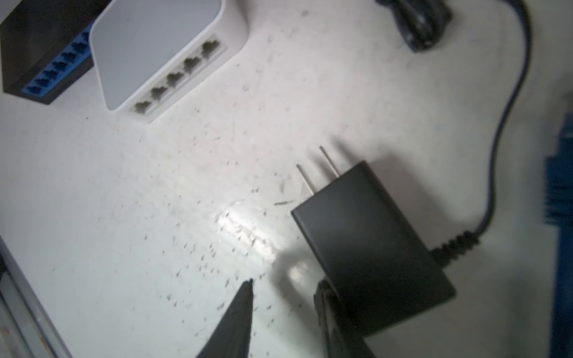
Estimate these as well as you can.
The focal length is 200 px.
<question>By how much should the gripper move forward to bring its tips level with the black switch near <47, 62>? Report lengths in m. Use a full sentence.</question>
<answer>For the fingertips to be even with the black switch near <47, 62>, the arm must advance 0.12 m.</answer>
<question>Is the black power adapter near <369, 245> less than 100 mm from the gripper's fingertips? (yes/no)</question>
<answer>Yes.</answer>
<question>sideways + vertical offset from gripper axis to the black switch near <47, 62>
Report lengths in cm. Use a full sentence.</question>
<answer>The in-plane displacement from the gripper axis to the black switch near <47, 62> amounts to 19 cm left and 9 cm up.</answer>
